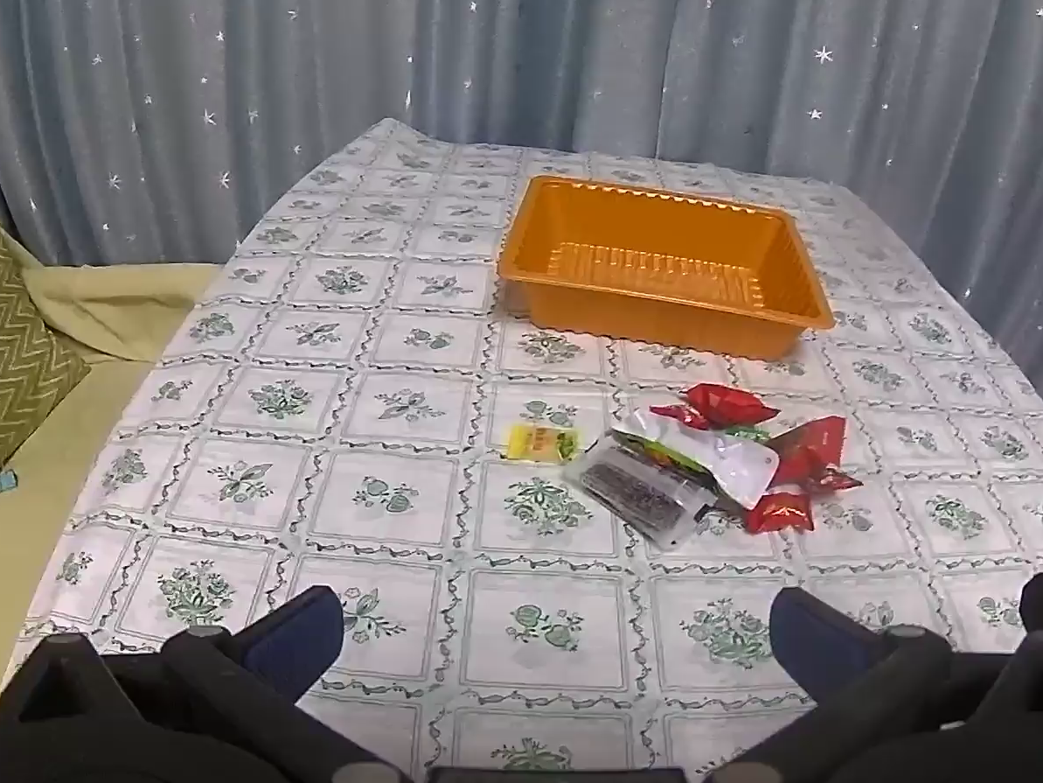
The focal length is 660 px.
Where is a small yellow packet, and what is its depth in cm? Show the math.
Pixel: (528, 443)
Edge pixels: (508, 441), (578, 446)
Size in pixels = √((578 - 508)² + (446 - 441)²) = 70 px
Actual size ≈ 4.7 cm
Depth = focal length × actual size / size in pixels = 660 × 4.7 / 70 = 44.3 cm
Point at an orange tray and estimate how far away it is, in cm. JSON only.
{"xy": [650, 265], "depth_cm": 64.5}
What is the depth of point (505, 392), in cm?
48.2
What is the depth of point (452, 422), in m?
0.45
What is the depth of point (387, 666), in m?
0.31
